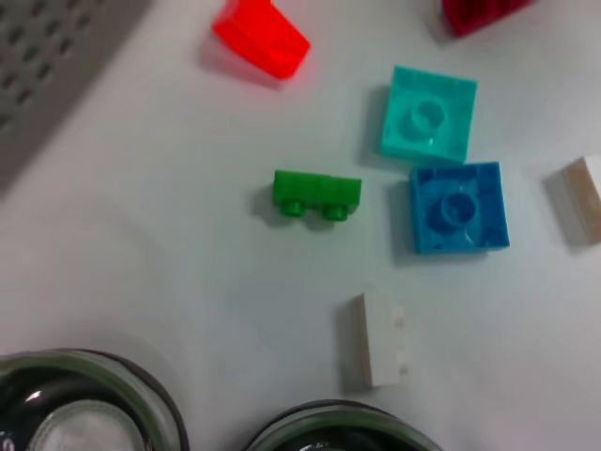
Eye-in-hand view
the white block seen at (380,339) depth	20 cm.
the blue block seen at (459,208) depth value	21 cm.
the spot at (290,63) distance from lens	22 cm.
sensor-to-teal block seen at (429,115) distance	22 cm.
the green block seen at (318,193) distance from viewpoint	20 cm.
